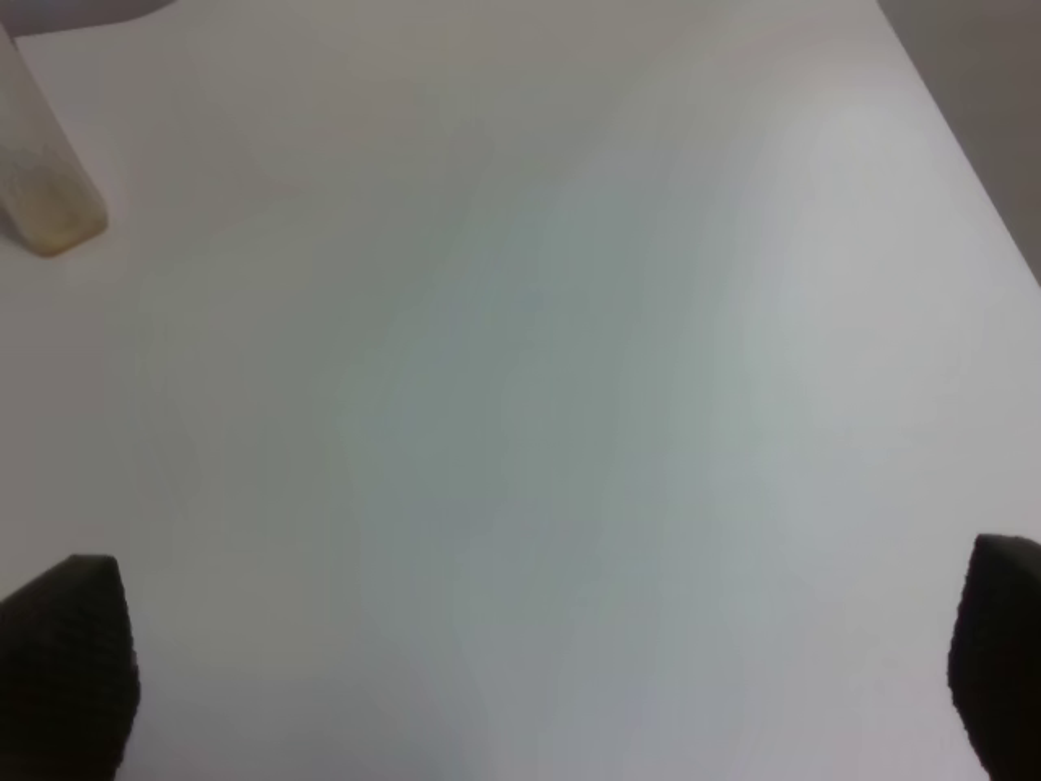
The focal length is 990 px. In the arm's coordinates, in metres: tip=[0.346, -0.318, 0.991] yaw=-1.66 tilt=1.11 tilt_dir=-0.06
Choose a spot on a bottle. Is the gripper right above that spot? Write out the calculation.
Bottle: at (41, 163)
Spot straight below the gripper: below the picture
Offset right in the picture ≈ -0.229 m
Offset up in the picture ≈ 0.339 m
Picture right, in the arm's axes = (cos(yaw), sin(yaw)) = (cos(-1.66), sin(-1.66)) = (-0.089, -0.996)
Picture up, in the arm's axes = (-sin(yaw), cos(yaw)) = (0.996, -0.089)
Move = offset right * picture right + offset up * picture up = -0.229 * (-0.089, -0.996) + 0.339 * (0.996, -0.089) = (0.358, 0.198) m
Goal = tip + move = (0.346, -0.318) + (0.358, 0.198) = (0.704, -0.120) m
Distance to move = sqrt(0.358^2 + 0.198^2) = 0.409 m
Lined up (within 0.02 m)? 0.409 >= 0.02, so no
